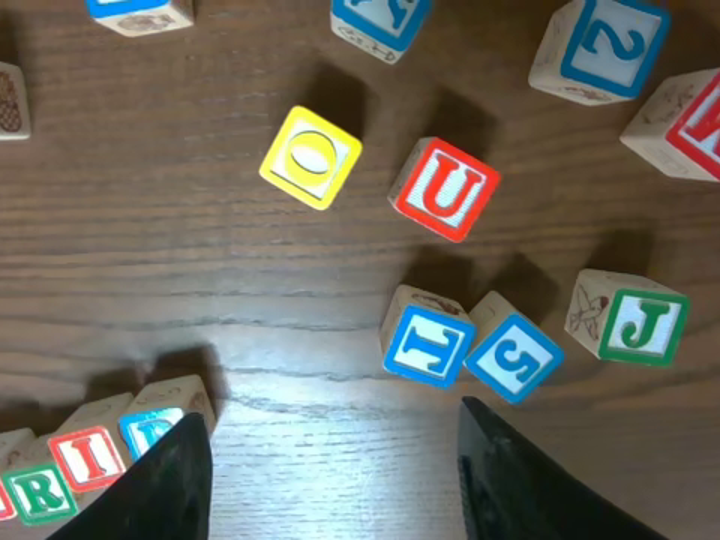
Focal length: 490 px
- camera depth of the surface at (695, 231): 22.3 cm
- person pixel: No person in view
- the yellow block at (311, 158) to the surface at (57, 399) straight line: 18.2 cm
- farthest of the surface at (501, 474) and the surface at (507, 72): The surface at (507, 72)
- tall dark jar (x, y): No tall dark jar in view
